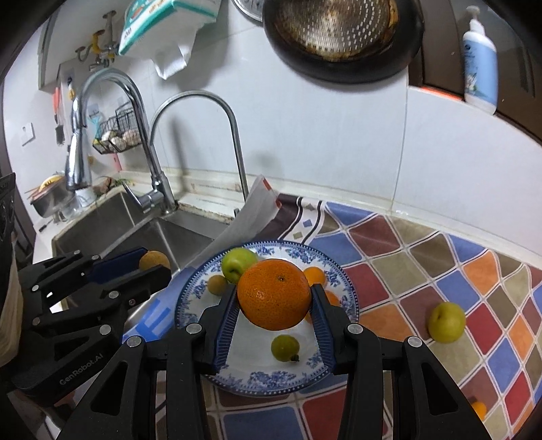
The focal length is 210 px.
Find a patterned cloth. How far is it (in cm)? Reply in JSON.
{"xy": [403, 268], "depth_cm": 26.5}
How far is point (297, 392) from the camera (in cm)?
15.8
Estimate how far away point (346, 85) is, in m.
0.231
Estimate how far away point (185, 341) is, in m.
0.065
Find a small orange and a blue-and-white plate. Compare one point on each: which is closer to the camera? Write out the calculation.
Small orange: at (273, 290), depth ~ 10.3 cm
Blue-and-white plate: at (251, 372), depth ~ 17.2 cm
Depths: 10.3 < 17.2
Closer: small orange
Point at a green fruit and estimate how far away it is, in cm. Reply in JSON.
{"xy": [285, 346], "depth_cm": 17.8}
